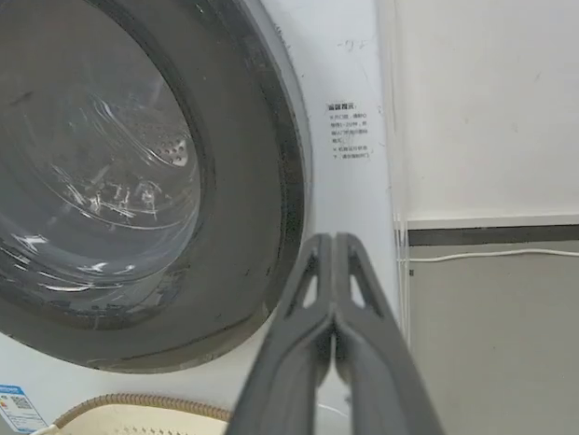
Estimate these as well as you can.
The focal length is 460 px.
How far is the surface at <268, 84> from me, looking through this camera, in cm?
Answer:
30.8 centimeters
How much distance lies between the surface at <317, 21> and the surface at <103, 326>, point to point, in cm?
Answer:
37.4 centimeters
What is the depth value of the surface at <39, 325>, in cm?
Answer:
52.1 centimeters
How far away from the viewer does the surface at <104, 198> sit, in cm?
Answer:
50.7 centimeters
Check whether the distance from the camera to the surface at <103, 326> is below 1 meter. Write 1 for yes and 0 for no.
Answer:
1
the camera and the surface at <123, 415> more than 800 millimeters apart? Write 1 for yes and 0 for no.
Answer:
0
